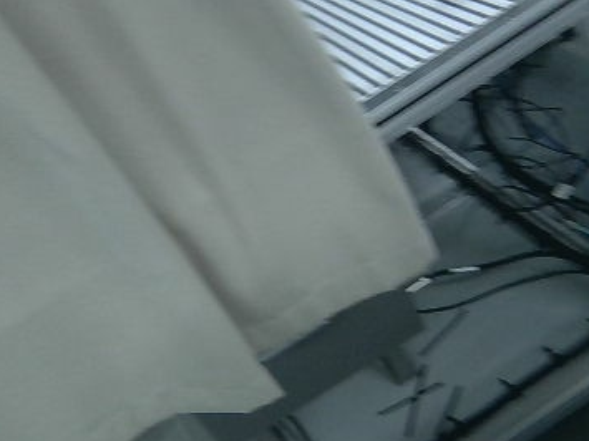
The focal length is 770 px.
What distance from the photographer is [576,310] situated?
5.189ft

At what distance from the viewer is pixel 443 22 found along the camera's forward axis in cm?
95.7

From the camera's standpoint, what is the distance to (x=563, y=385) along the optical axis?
143.9 centimetres

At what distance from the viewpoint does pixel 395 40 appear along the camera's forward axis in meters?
0.983

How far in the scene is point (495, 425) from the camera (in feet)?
4.709

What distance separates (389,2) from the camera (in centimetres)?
107.6
